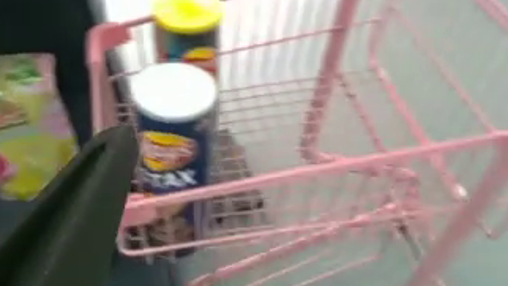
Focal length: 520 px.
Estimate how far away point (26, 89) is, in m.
0.64
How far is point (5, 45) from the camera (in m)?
0.80
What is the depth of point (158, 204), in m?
0.45
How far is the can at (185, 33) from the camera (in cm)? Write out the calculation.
True size ≈ 5.9 cm
Endpoints: (156, 31), (217, 36)
Size in the image = √((217 − 156)² + (36 − 31)²) = 61 px
Distance from the camera = focal length × true size ÷ size in the image = 520 × 5.9 ÷ 61 = 50.3 cm
